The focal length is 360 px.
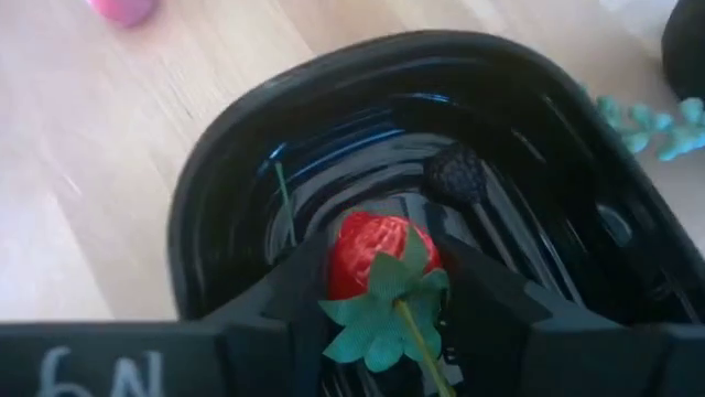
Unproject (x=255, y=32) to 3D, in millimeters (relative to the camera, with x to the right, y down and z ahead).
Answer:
(-51, -86, 188)

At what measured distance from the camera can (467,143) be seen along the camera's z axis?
0.522ft

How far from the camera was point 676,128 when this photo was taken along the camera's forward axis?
0.14 metres

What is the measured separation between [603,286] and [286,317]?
0.415 ft

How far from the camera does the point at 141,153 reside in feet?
0.57

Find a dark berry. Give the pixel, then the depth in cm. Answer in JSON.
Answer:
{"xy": [457, 174], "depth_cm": 15.3}

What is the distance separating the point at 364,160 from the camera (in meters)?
0.16

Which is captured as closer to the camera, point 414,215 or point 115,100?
point 414,215

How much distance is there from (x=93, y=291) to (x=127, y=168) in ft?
0.19

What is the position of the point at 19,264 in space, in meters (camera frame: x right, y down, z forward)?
(-0.151, 0.031, 0.162)

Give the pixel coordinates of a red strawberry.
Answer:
(372,253)

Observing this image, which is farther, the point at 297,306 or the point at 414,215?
the point at 414,215

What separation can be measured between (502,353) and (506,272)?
0.02m

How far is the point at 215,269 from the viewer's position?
0.12 meters

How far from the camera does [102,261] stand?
0.532 feet

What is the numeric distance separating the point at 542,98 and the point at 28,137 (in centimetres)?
23.3

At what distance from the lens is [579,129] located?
125 millimetres

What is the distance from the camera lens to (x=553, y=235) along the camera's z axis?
144mm

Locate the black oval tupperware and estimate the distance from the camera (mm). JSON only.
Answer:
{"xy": [220, 165], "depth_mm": 126}
